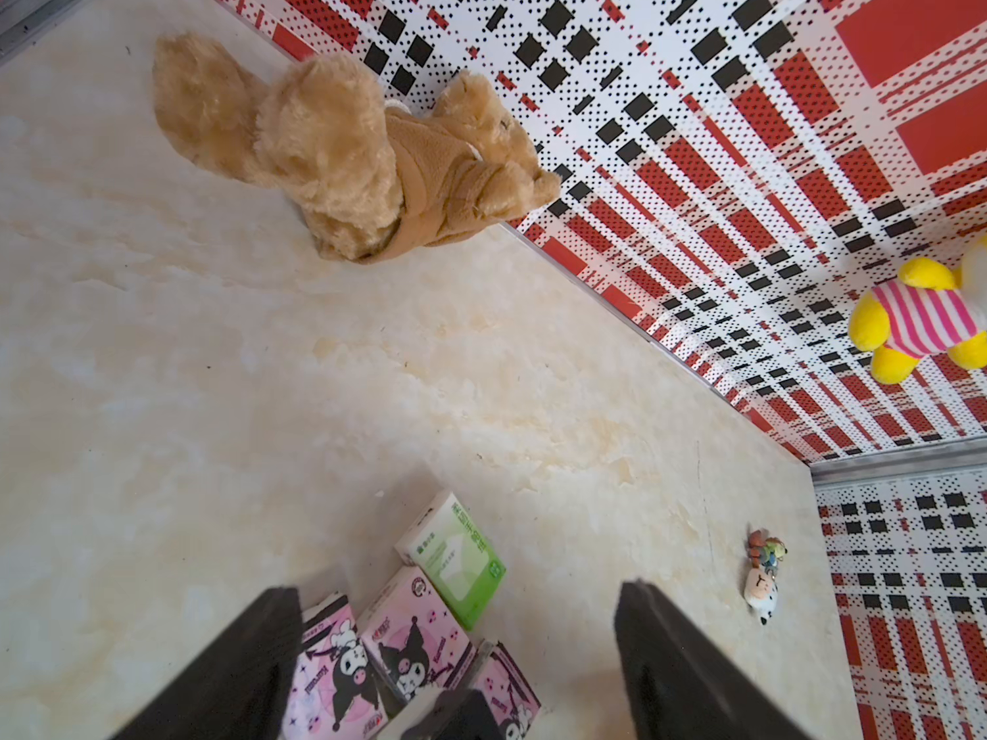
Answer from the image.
Which way should you move, and how far in each direction, so you point directly at the brown plush bear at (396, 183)? A rough figure will do. Spell it out.
=> four centimetres left, then five centimetres up
Looking at this wrist-camera photo, should the end effector go up or down to be pointed right at the pink pack at (413, 634)?
=> down
Camera view: the pink pack at (413, 634) left or right of the gripper?
=> left
